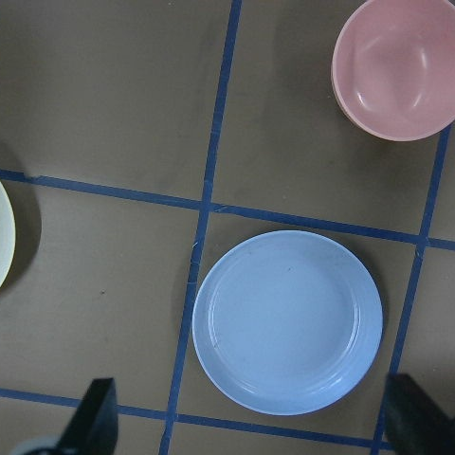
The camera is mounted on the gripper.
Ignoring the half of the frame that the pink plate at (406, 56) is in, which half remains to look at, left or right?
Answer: left
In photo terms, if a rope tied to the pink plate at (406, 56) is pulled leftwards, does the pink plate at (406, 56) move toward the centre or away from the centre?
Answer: toward the centre
